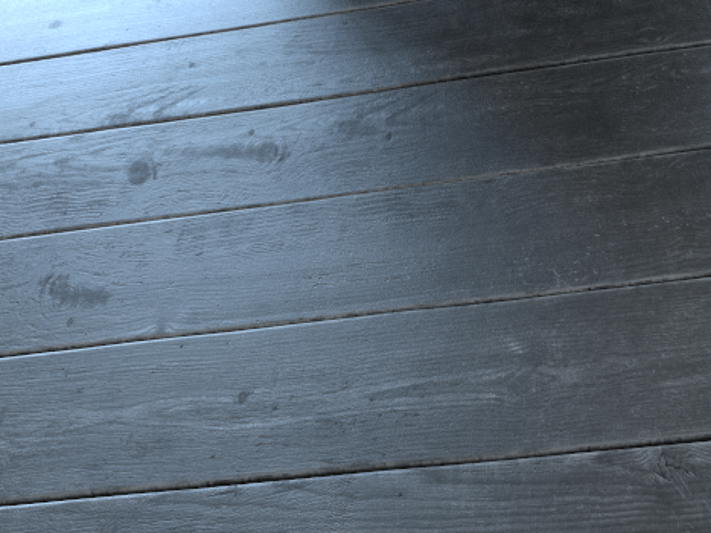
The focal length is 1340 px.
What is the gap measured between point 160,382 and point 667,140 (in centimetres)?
55

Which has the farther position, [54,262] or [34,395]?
[54,262]

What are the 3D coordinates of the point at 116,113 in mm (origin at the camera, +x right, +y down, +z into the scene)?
(-289, -183, 1625)

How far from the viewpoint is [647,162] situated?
1.34 meters

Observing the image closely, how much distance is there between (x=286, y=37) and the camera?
1.66 meters

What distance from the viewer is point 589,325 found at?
1208 mm

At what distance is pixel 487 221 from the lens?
4.37 feet

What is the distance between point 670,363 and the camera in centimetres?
116

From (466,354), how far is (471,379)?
3 cm

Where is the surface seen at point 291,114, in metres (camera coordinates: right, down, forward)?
(-0.07, -0.17, 1.54)

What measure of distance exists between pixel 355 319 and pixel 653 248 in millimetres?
285

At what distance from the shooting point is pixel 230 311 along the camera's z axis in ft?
4.38

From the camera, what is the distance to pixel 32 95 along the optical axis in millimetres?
1700

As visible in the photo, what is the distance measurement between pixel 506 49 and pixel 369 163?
0.74 feet

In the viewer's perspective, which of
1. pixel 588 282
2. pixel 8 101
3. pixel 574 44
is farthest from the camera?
pixel 8 101

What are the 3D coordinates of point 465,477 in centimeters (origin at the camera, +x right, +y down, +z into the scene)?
(9, 17, 113)

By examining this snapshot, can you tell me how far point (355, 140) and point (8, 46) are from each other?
0.59m

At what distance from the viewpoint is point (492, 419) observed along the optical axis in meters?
1.16

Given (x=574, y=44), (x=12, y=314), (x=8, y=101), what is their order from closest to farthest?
(x=12, y=314)
(x=574, y=44)
(x=8, y=101)

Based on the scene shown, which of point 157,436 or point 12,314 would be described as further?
point 12,314

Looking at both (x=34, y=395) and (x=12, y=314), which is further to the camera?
(x=12, y=314)

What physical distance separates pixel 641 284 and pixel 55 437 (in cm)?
55

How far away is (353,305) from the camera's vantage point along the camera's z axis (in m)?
1.30
